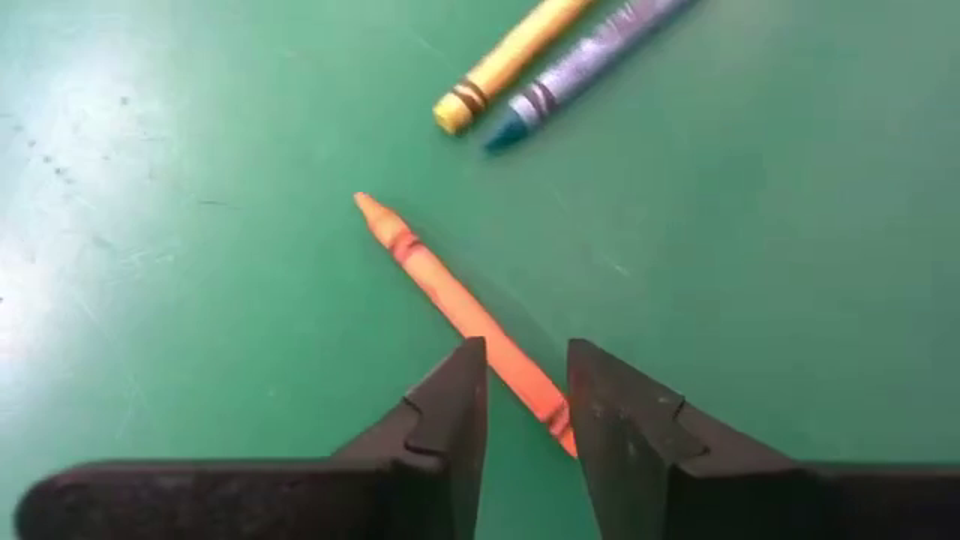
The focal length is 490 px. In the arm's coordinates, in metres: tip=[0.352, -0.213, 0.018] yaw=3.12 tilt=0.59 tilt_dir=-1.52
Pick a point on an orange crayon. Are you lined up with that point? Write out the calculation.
Orange crayon: at (467, 309)
Spot straight below the gripper: (527, 363)
Offset right in the picture ≈ -0.015 m
Offset up in the picture ≈ 0.014 m
Picture right, in the arm's axes = (cos(yaw), sin(yaw)) = (cos(3.12), sin(3.12)) = (-1.000, 0.022)
Picture up, in the arm's axes = (-sin(yaw), cos(yaw)) = (-0.022, -1.000)
Move = offset right · picture right + offset up · picture up = -0.015 · (-1.000, 0.022) + 0.014 · (-0.022, -1.000) = (0.015, -0.014) m
Goal = tip + move = (0.352, -0.213) + (0.015, -0.014) = (0.367, -0.227) m
Length of the move = √(0.015² + (-0.014)²) = 0.021 m
Lined up (within 0.02 m)? 0.021 ≥ 0.02, so no
